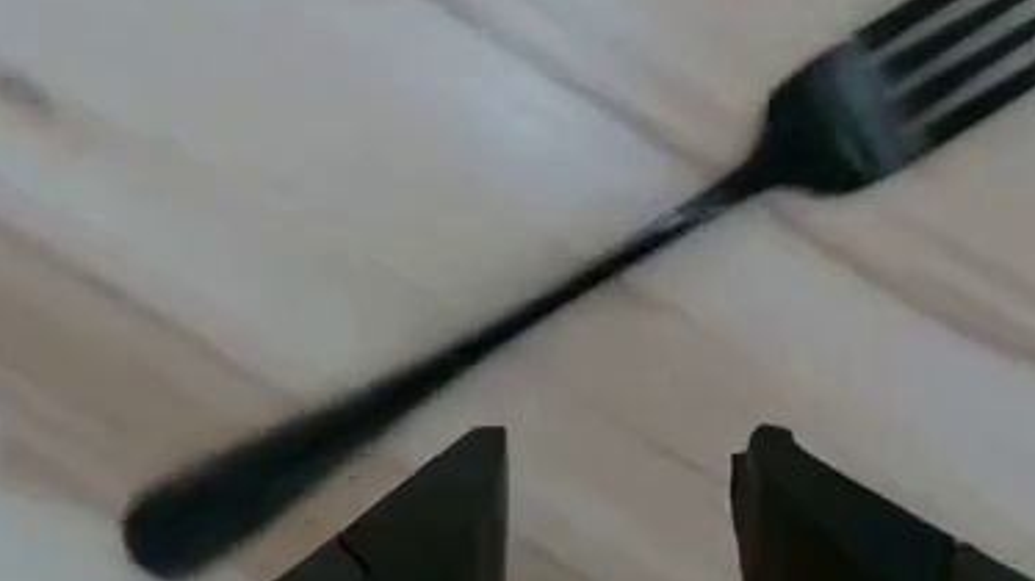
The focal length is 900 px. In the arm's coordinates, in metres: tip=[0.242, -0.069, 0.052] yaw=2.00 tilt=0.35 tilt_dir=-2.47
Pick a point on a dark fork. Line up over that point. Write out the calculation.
Dark fork: at (637, 255)
Spot straight below the gripper: (615, 399)
Error right in the picture ≈ 0.004 m
Error up in the picture ≈ 0.028 m
Picture right, in the arm's axes = (cos(yaw), sin(yaw)) = (cos(2.00), sin(2.00)) = (-0.416, 0.909)
Picture up, in the arm's axes = (-sin(yaw), cos(yaw)) = (-0.909, -0.416)
Move = error right × picture right + error up × picture up = 0.004 × (-0.416, 0.909) + 0.028 × (-0.909, -0.416) = (-0.027, -0.008) m
New position = tip + move = (0.242, -0.069) + (-0.027, -0.008) = (0.215, -0.077) m
Distance to move = √((-0.027)² + (-0.008)²) = 0.028 m
Already lined up (within 0.02 m)? 0.028 ≥ 0.02, so no
